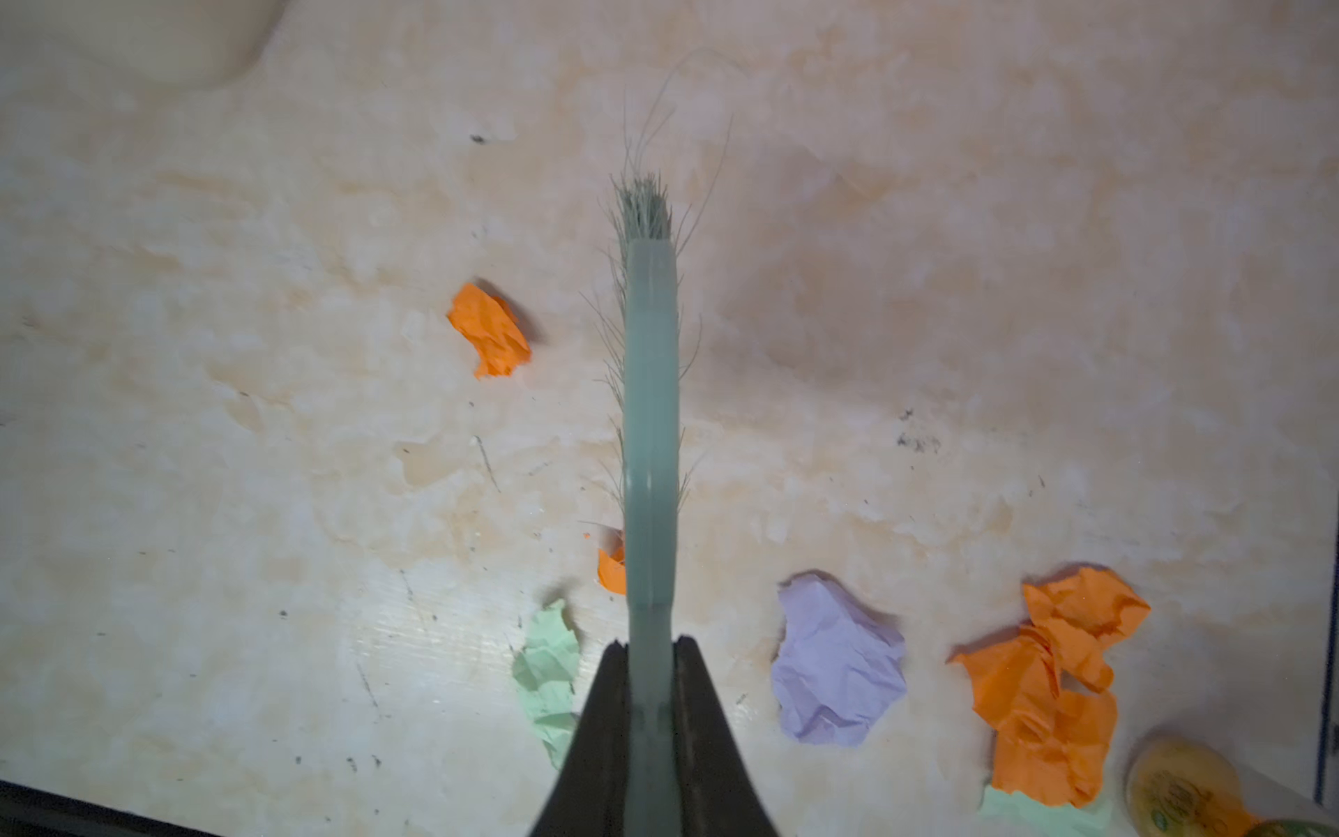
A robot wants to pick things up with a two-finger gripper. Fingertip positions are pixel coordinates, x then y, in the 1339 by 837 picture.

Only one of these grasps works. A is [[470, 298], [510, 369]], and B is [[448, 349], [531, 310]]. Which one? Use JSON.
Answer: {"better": "B", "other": "too_narrow"}

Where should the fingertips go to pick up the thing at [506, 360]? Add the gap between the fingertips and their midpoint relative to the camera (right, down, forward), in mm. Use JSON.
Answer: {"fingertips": [[453, 354], [532, 310]], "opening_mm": 54, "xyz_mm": [-96, -38, 287]}

